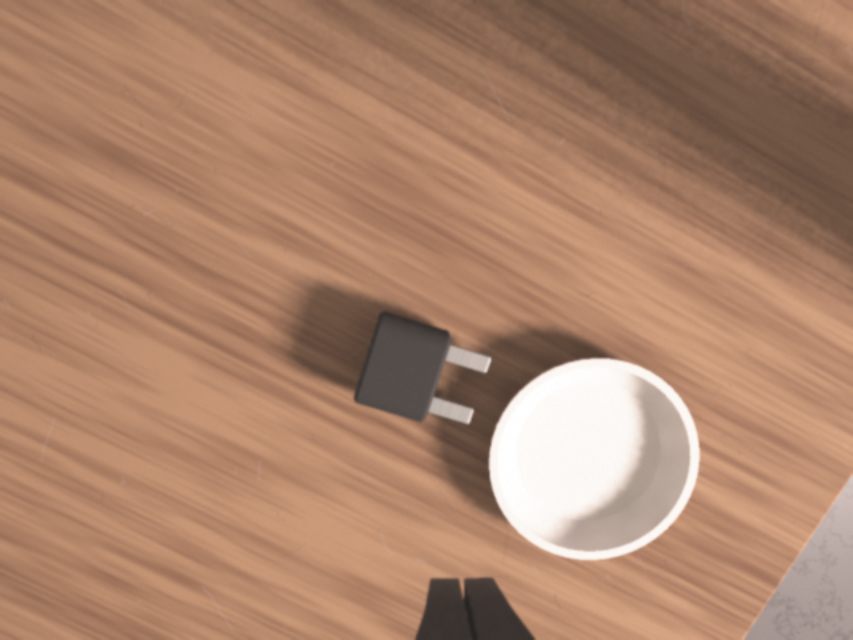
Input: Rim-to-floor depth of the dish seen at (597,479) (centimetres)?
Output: 1.1
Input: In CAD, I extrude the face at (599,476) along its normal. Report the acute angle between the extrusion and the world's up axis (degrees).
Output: 0
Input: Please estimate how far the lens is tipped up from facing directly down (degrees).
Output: 10
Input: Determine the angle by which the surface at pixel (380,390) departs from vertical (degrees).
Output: 90
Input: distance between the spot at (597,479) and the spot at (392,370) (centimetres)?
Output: 10.1
